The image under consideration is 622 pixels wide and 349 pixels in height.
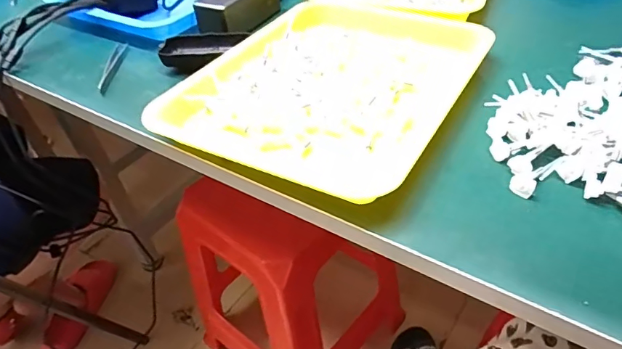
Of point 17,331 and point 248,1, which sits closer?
point 248,1

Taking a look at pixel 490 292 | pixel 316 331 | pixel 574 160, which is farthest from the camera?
pixel 316 331

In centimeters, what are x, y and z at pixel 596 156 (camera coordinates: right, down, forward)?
(23.4, -1.5, 35.6)

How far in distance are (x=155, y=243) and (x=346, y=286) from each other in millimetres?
601

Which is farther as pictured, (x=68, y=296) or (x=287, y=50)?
(x=68, y=296)

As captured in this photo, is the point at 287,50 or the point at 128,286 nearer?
the point at 287,50

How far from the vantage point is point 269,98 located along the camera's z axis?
0.468 m

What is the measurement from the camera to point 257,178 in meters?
0.400

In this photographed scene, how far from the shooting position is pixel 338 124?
43.7 cm

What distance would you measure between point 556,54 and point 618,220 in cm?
25.6

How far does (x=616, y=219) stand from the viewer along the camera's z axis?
0.328 meters

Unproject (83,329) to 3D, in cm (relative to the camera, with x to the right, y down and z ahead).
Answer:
(-57.4, 39.4, 117.4)

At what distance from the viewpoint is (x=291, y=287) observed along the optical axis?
2.260 feet

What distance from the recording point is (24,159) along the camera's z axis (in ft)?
2.598

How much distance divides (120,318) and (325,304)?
0.633 meters

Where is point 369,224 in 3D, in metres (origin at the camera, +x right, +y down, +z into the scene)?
(0.046, 0.039, 0.346)

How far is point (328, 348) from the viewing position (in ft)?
2.752

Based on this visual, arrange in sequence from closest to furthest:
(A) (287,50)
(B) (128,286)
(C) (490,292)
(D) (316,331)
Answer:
(C) (490,292) < (A) (287,50) < (D) (316,331) < (B) (128,286)

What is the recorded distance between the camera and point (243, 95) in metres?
0.476

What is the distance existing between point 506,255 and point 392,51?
1.017ft

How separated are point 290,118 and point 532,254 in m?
0.251

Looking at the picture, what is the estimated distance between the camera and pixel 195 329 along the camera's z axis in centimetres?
112.1

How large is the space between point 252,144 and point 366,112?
4.49 inches
